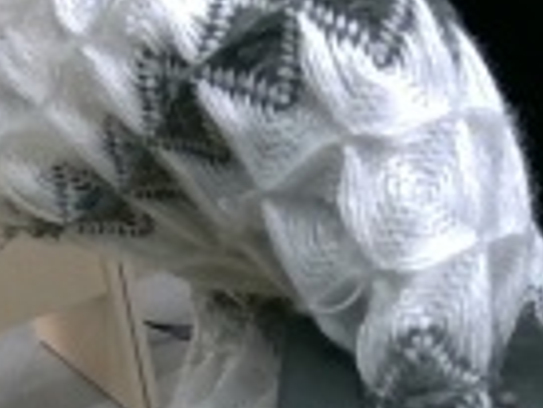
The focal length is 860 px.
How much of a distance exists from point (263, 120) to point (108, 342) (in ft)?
6.229

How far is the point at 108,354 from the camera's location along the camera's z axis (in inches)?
76.51

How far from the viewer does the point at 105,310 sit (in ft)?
6.180

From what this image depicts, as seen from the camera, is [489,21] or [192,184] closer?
[192,184]

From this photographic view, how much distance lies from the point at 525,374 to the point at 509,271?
11mm

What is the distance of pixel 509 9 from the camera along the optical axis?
140.8cm

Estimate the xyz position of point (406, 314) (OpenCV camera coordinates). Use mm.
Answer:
(13, 11, 81)

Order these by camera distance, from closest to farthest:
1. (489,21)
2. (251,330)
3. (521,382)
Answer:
1. (521,382)
2. (251,330)
3. (489,21)

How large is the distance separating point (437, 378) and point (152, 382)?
1.901 meters

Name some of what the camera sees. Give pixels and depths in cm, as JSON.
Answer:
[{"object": "cloth", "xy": [291, 164], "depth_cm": 8.4}]

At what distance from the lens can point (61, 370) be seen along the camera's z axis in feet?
7.083

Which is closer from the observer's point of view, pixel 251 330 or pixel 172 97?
pixel 172 97

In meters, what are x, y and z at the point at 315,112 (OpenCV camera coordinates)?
(0.004, -0.008, 0.083)

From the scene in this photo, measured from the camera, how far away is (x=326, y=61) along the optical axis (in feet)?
0.271

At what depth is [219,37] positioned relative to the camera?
8.6cm

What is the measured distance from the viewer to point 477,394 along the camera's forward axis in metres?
0.080

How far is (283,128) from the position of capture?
84 mm

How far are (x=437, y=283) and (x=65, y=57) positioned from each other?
4.5cm
